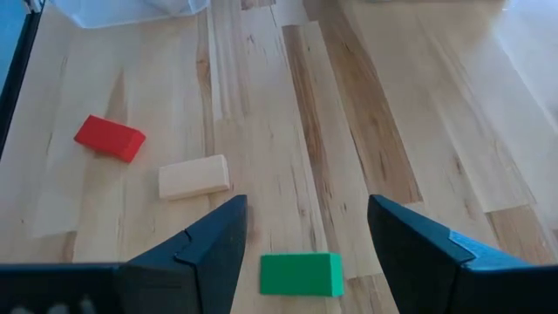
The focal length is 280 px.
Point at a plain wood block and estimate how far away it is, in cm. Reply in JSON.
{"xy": [196, 177], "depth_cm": 25.3}
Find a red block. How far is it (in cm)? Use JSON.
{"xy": [107, 136], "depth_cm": 27.7}
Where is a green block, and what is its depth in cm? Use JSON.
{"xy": [299, 274], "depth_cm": 21.2}
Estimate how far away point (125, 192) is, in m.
0.268
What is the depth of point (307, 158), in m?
0.266
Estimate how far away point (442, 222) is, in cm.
23.2
